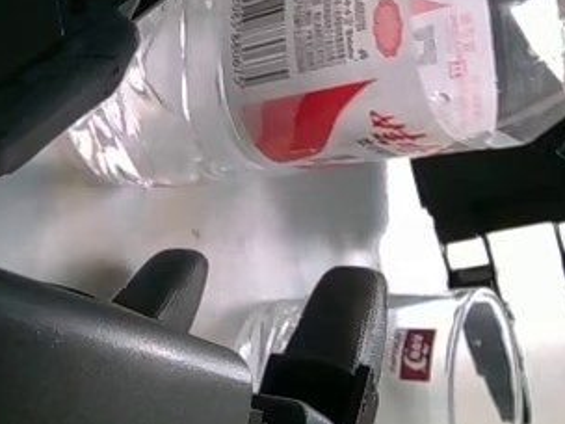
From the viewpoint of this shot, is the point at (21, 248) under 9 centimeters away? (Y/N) N
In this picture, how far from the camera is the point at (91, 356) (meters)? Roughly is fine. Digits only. 0.07
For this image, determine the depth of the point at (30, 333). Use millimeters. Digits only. 63
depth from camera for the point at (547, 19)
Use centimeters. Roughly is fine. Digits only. 14
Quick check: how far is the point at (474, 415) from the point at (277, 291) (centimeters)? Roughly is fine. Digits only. 8
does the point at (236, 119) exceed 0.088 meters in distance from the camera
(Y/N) Y
